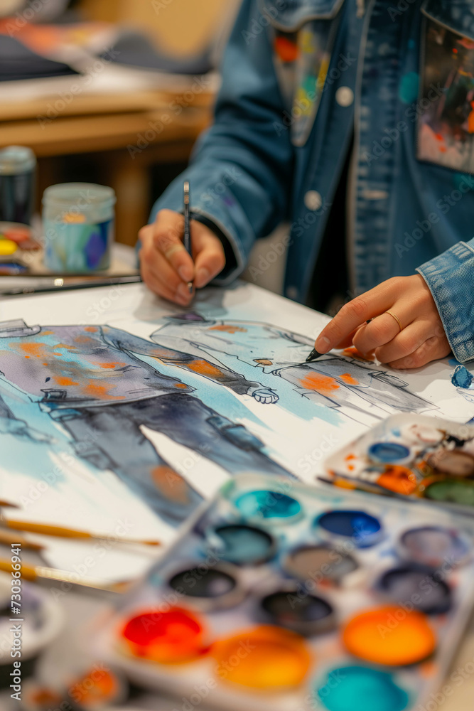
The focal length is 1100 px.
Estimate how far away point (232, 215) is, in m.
0.943
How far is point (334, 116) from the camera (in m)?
1.001
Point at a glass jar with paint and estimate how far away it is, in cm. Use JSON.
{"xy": [78, 227], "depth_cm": 93.8}
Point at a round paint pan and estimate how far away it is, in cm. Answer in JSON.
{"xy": [263, 658], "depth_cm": 51.9}
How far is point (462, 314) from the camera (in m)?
0.782
